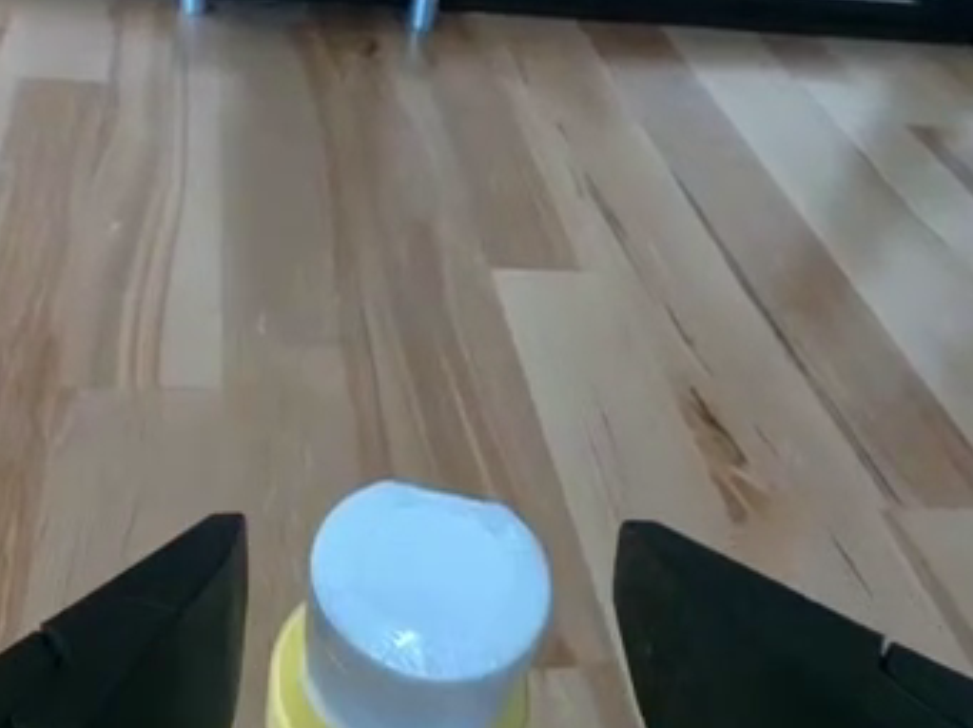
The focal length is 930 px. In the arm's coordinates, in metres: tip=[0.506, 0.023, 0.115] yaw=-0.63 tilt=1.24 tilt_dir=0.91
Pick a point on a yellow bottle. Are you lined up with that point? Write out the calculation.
Yellow bottle: at (389, 723)
Where the gripper would land if lowered straight down: (439, 576)
Gap right in the picture ≈ -0.005 m
Gap up in the picture ≈ -0.014 m
Picture right, in the arm's axes = (cos(yaw), sin(yaw)) = (cos(-0.63), sin(-0.63)) = (0.808, -0.589)
Picture up, in the arm's axes = (-sin(yaw), cos(yaw)) = (0.589, 0.808)
Move = gap right × picture right + gap up × picture up = -0.005 × (0.808, -0.589) + (-0.014) × (0.589, 0.808) = (-0.012, -0.008) m
Target = tip + move = (0.506, 0.023) + (-0.012, -0.008) = (0.494, 0.015) m
Length of the move = √((-0.012)² + (-0.008)²) = 0.014 m
Lined up (within 0.02 m)? 0.014 < 0.02, so yes
